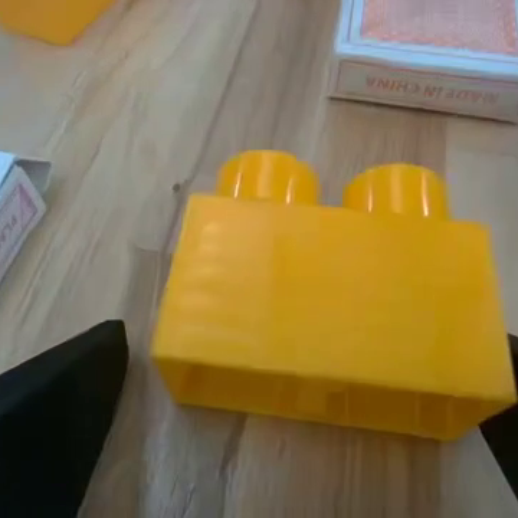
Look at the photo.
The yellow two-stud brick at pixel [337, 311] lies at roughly 8 cm from the camera.
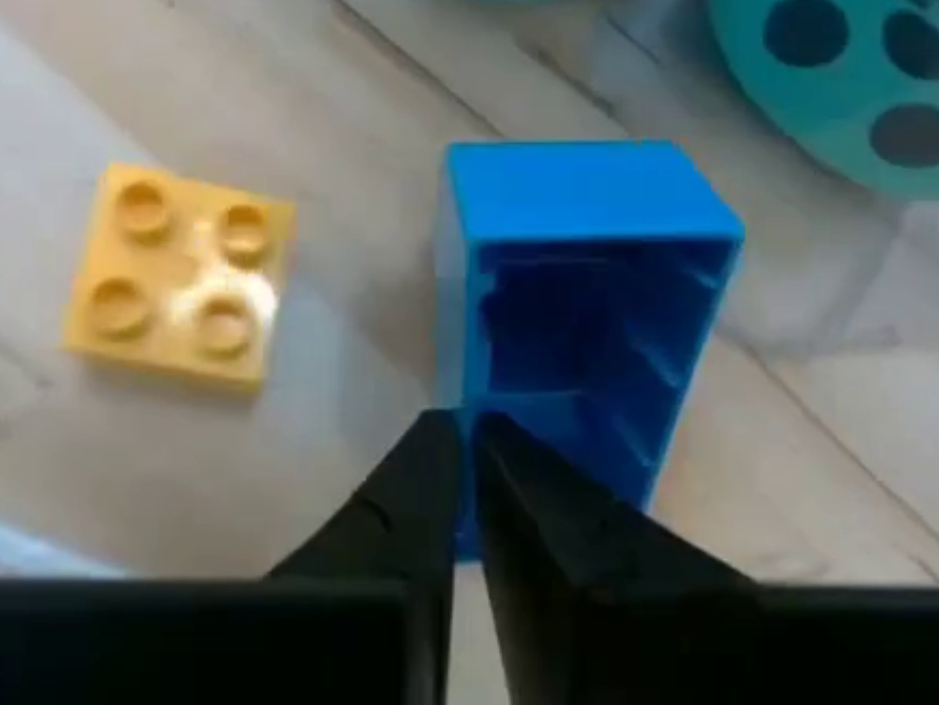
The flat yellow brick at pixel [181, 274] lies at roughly 11 cm from the camera.
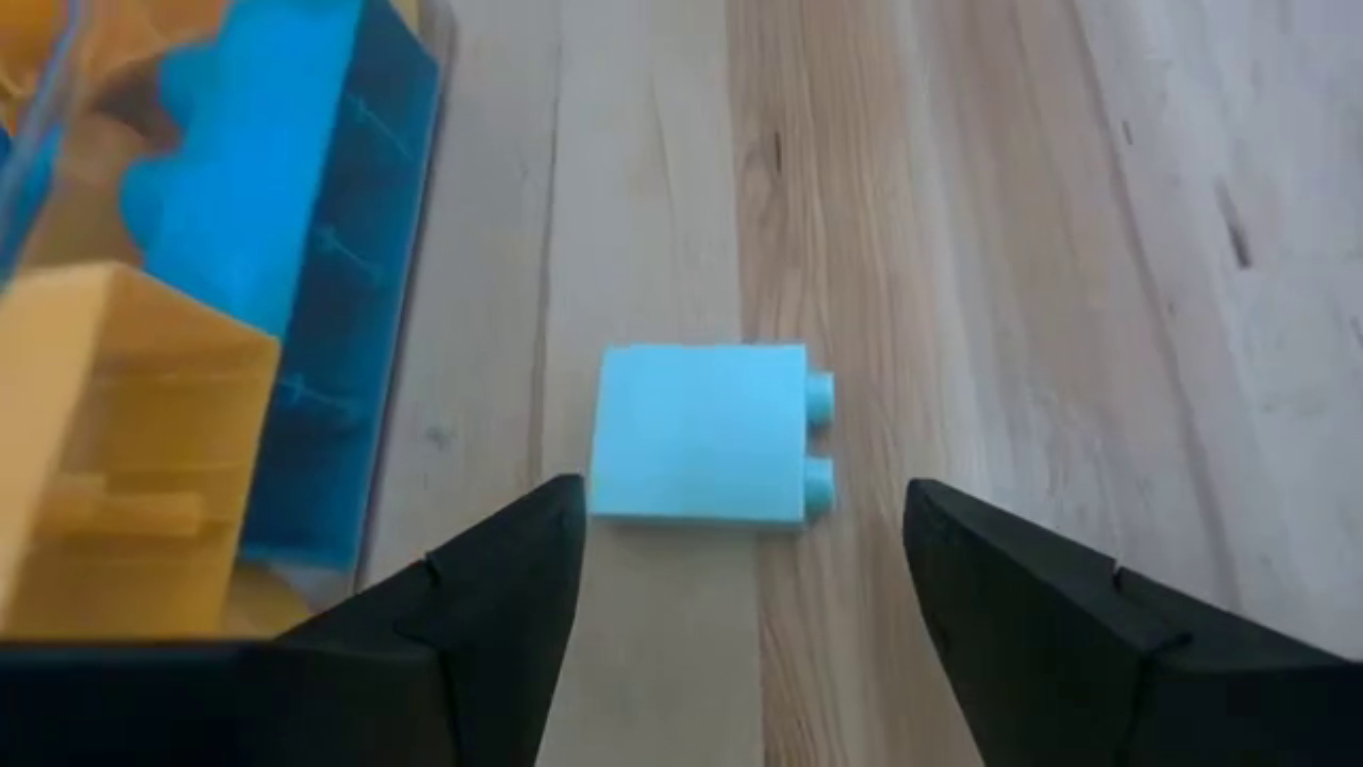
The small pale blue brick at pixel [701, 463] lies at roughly 12 cm from the camera.
